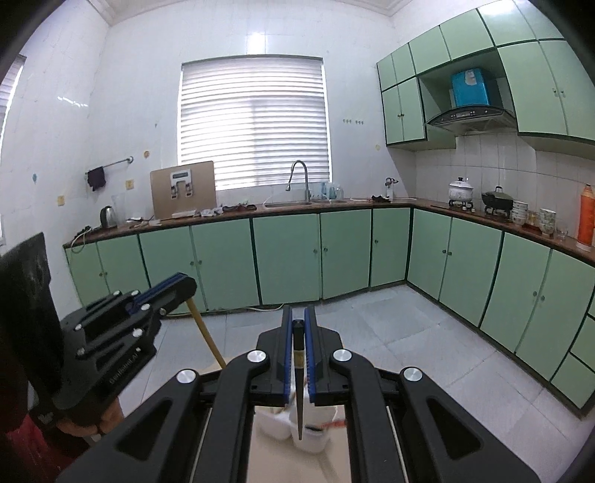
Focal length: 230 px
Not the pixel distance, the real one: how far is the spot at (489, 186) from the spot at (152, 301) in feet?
approx. 7.4ft
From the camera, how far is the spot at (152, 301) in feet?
approx. 0.4ft
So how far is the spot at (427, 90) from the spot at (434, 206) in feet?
approx. 3.7ft
